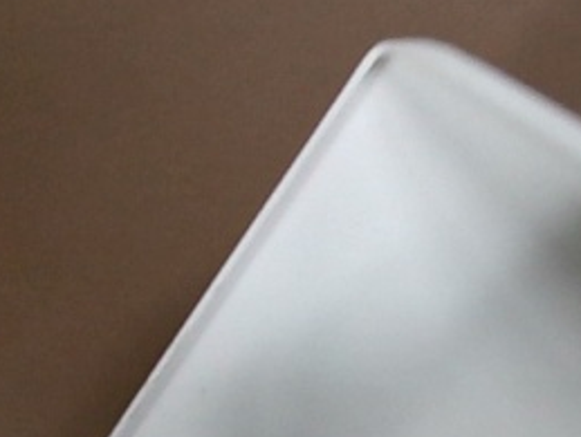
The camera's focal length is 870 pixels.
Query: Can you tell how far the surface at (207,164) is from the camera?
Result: 31.9 centimetres
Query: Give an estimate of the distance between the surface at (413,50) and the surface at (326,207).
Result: 15.1 centimetres
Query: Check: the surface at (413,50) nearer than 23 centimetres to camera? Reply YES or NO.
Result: NO
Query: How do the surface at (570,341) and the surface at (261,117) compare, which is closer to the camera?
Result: the surface at (570,341)
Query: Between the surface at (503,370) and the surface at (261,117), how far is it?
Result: 16.1 centimetres
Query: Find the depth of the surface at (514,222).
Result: 17.5 centimetres
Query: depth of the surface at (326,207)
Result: 17.5 centimetres
